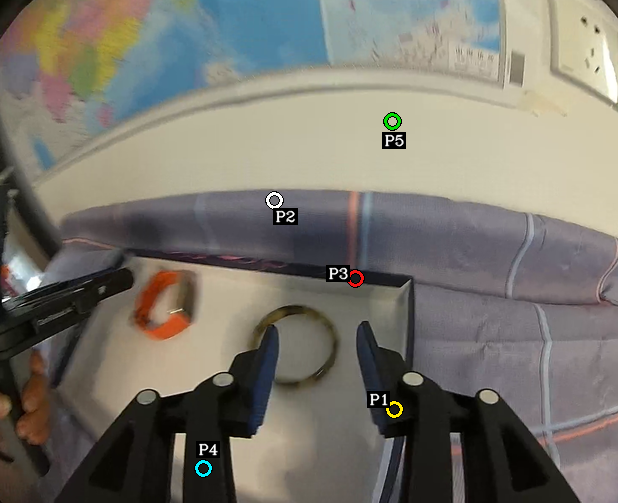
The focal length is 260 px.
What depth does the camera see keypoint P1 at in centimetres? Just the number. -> 6.5
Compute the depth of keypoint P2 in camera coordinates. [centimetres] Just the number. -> 24.0
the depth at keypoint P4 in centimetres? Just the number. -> 4.1
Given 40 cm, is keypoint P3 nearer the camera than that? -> Yep
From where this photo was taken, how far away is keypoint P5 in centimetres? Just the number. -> 17.7
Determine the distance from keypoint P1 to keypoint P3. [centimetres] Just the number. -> 11.8
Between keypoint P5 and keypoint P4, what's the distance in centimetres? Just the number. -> 22.2
